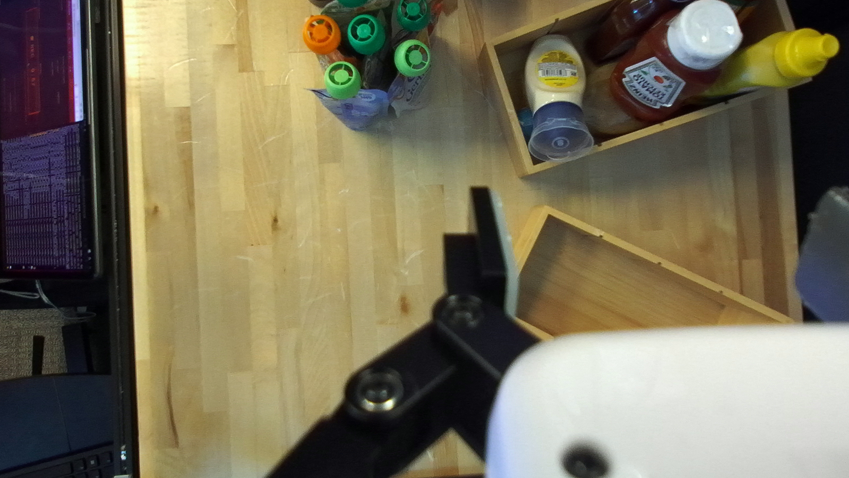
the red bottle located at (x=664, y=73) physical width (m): 0.07
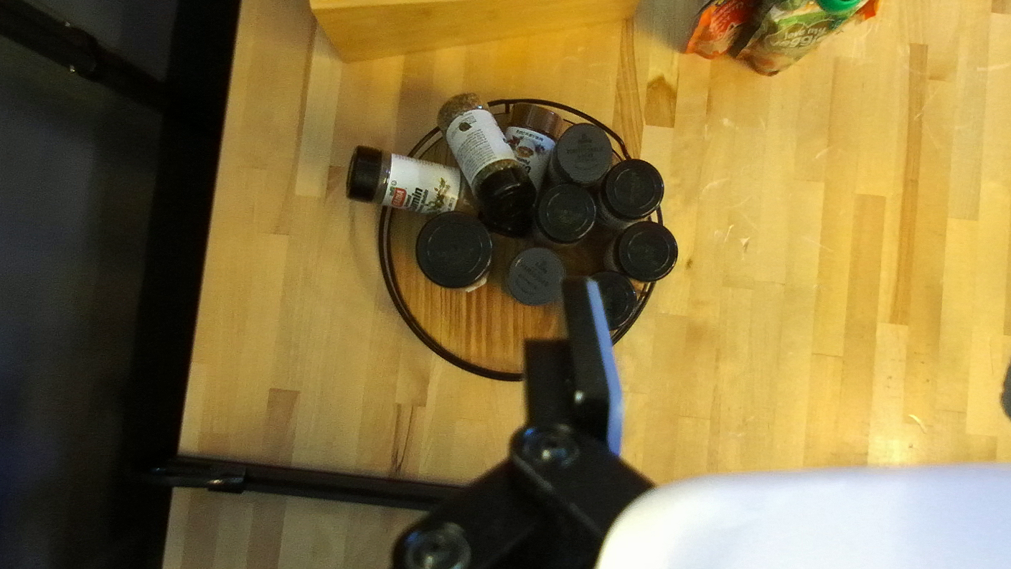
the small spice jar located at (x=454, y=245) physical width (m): 0.05
